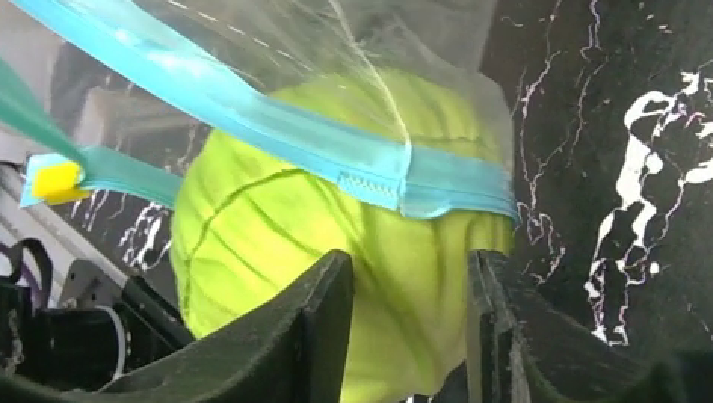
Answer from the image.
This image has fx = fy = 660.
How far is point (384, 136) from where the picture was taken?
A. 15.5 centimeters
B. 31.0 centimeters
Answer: A
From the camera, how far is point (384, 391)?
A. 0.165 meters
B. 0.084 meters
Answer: A
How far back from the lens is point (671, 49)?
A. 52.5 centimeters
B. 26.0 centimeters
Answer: B
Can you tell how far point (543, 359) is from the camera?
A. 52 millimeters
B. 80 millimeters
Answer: B
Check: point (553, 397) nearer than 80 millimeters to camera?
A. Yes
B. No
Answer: A
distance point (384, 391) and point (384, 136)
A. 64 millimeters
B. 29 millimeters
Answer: A
